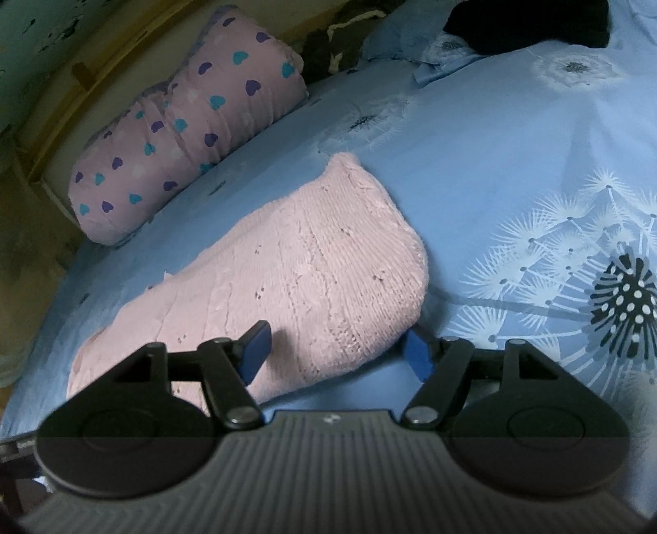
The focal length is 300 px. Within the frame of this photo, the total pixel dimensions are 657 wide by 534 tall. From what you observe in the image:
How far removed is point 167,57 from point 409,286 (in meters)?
1.461

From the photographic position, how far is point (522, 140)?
19.9cm

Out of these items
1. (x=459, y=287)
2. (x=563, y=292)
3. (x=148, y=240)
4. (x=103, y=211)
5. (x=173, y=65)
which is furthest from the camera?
(x=173, y=65)

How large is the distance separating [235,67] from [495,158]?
728 millimetres

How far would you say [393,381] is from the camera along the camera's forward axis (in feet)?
0.421

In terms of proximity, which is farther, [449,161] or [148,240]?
[148,240]

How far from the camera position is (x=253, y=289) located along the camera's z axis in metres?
0.200

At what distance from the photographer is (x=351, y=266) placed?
0.148 m

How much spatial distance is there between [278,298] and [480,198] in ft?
0.468

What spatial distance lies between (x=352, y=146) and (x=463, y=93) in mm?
157

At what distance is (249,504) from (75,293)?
1.315 meters

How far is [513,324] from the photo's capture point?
11.4 centimetres

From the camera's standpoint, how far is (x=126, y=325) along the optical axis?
282mm

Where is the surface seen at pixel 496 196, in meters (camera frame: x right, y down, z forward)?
(0.107, -0.037, 0.177)

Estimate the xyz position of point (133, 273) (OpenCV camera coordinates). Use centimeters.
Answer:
(-41.3, 4.4, 53.5)

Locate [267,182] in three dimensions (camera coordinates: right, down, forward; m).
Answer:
(-0.093, -0.101, 0.427)

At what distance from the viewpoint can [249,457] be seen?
44mm

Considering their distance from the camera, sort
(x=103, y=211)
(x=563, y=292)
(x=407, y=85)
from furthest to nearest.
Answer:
(x=103, y=211) > (x=407, y=85) > (x=563, y=292)

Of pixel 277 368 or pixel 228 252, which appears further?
pixel 228 252

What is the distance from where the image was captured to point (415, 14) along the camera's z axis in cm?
61.0

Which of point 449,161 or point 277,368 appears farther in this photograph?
point 449,161

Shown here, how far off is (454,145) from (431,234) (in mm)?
113

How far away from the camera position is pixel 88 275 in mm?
948
